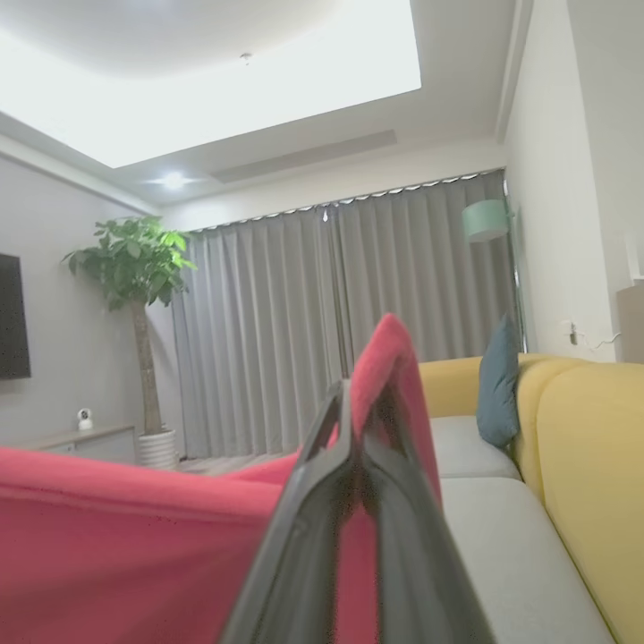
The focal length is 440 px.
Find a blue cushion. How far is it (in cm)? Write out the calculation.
Position in the image: (501, 385)
Opposite edges: (497, 326), (497, 447)
Span in pixels = 447 - 326 = 121 px
Physical span ≈ 45.8 cm
Distance = focal length × physical span / span in pixels = 440 × 45.8 / 121 = 166.5 cm
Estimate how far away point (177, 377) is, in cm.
401.7
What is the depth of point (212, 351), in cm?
395.4
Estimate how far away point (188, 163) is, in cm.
338.5
